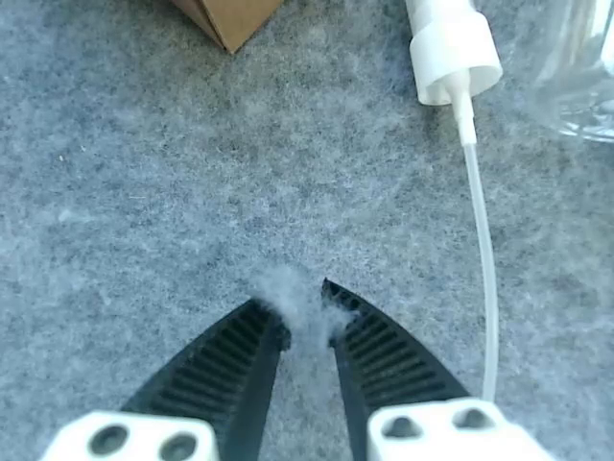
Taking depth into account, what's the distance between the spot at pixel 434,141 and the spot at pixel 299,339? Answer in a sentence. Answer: The distance separating the spot at pixel 434,141 and the spot at pixel 299,339 is roughly 7.3 centimeters.
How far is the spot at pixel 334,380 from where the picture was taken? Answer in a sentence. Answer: The spot at pixel 334,380 sits 13.1 centimeters from the camera.
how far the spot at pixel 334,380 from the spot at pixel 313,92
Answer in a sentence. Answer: Going straight from the spot at pixel 334,380 to the spot at pixel 313,92 covers 8.9 centimeters.
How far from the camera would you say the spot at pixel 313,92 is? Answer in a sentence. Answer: The camera is separated from the spot at pixel 313,92 by 13.7 centimeters.
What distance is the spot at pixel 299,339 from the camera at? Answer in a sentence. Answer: The spot at pixel 299,339 lies at roughly 13.3 centimeters from the camera.
